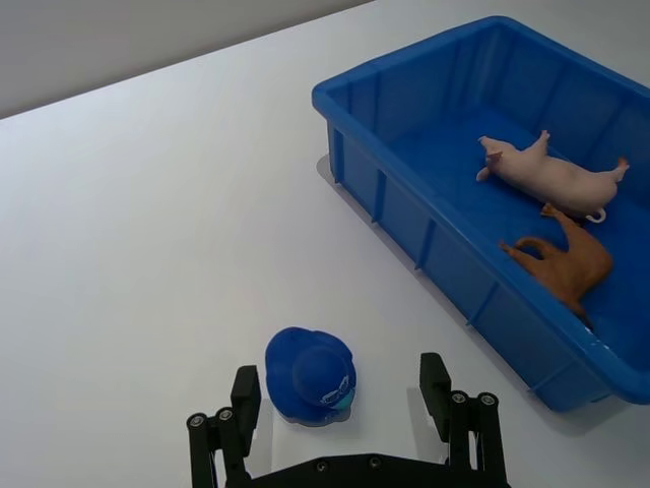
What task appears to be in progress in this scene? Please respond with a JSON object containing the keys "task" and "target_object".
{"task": "picking up a small toy, possibly to place it in the bin", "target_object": "small blue rounded toy between the gripper fingers"}

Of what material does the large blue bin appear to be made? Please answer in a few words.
Molded plastic

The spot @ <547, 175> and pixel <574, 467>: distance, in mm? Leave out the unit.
171

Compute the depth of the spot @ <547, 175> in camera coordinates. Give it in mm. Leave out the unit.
264

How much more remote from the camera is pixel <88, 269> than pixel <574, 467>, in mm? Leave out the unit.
73

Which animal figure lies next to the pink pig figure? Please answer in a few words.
A brown four-legged animal figure

